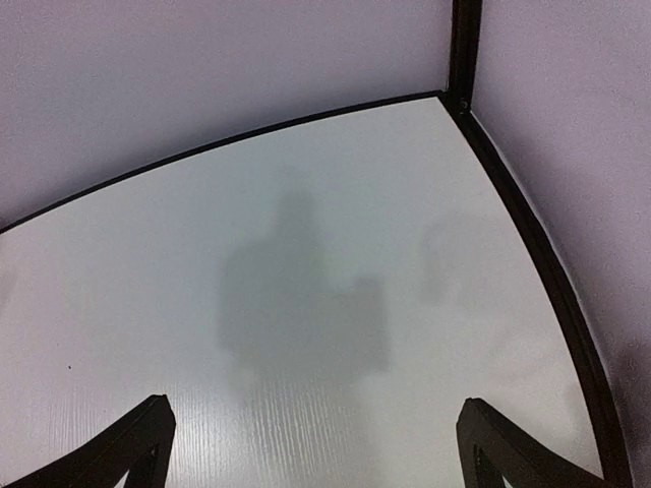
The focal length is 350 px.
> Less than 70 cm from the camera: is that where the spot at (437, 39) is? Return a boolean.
true
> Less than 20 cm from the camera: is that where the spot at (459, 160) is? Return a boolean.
false
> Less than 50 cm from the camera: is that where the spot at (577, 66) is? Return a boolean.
true
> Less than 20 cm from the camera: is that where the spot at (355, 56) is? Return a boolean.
false
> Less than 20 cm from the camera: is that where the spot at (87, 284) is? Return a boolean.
false
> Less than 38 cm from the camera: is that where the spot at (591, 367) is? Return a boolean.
true
